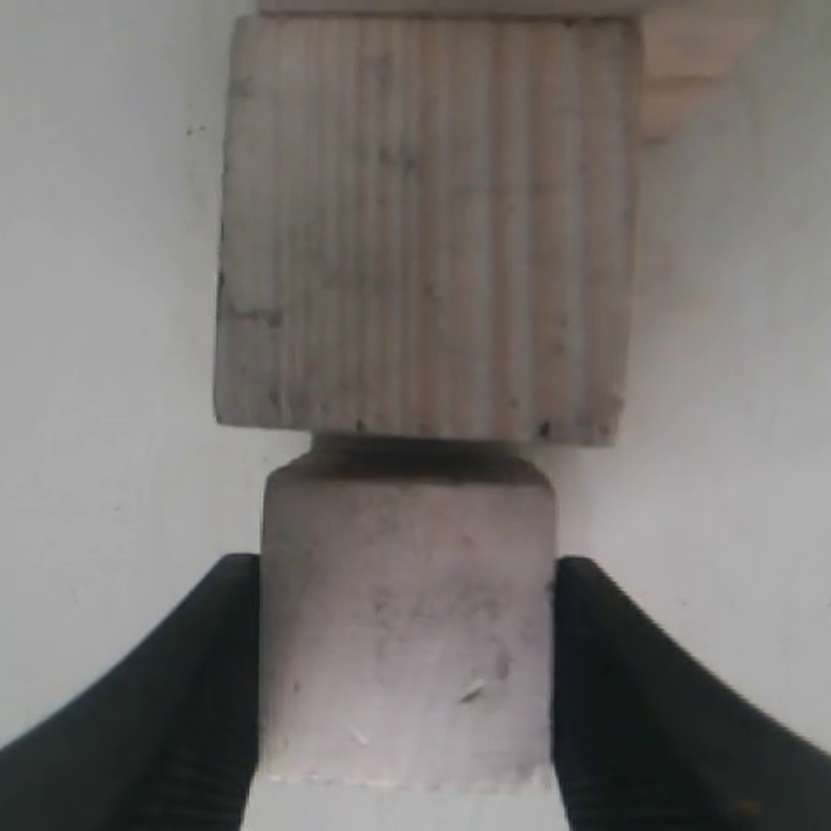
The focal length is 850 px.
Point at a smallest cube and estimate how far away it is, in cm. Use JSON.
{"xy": [409, 643], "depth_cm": 9.9}
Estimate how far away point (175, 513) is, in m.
0.153
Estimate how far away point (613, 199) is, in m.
0.097
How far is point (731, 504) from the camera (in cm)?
14.5
